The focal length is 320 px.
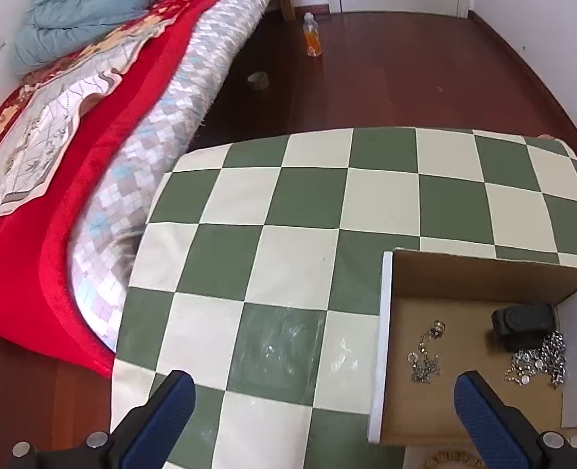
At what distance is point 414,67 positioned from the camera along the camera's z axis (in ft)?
3.904

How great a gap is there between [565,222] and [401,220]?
0.193 meters

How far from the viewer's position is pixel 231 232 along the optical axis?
31.5 centimetres

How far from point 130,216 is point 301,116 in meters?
0.859

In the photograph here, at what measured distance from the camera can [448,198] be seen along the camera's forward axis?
0.937 feet

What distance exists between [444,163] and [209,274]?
0.272 metres

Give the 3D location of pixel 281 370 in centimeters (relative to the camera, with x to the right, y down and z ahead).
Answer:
(-0.7, 10.7, 23.3)

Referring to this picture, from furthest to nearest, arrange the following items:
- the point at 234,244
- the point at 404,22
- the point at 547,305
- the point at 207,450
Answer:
the point at 404,22
the point at 234,244
the point at 207,450
the point at 547,305

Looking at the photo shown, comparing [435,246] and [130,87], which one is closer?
[435,246]

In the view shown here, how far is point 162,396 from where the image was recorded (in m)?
0.083

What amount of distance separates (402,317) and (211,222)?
0.211 m

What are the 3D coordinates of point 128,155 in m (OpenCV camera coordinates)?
(-0.235, -0.122, 0.412)

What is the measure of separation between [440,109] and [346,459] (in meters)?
1.163

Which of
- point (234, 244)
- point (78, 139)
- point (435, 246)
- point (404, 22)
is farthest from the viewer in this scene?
point (404, 22)

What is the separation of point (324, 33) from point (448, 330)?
178.6cm

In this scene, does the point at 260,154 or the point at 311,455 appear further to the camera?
the point at 260,154

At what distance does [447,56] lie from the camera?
1.229 m

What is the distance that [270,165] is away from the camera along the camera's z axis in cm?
35.5

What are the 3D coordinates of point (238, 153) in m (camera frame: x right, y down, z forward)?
(-0.062, -0.100, 0.378)

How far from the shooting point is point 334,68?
126.6 cm

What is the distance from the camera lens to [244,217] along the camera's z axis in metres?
0.322

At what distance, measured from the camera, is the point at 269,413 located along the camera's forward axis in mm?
216

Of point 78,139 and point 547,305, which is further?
point 78,139
